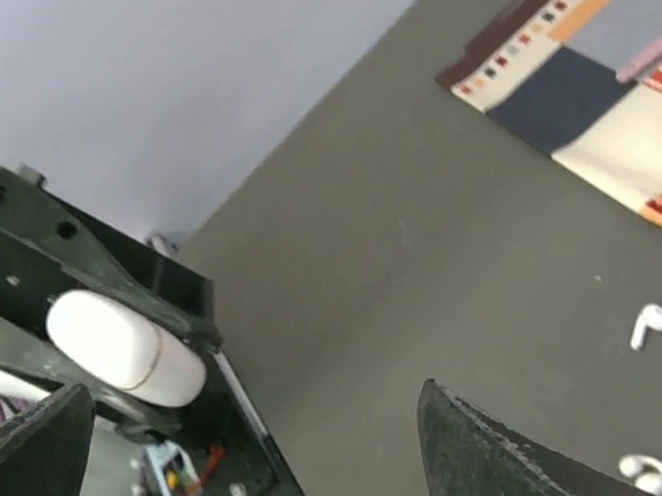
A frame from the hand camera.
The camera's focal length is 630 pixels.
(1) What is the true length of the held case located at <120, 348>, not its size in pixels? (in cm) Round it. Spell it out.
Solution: six centimetres
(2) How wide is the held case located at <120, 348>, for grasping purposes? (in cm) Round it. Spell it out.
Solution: two centimetres
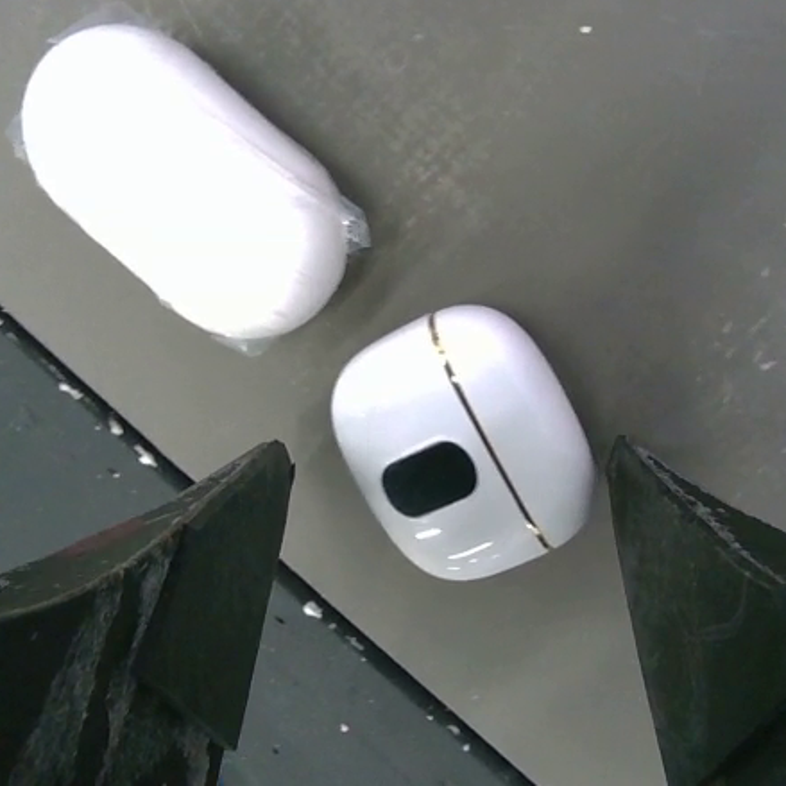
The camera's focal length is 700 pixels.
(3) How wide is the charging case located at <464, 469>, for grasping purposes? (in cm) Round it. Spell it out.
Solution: four centimetres
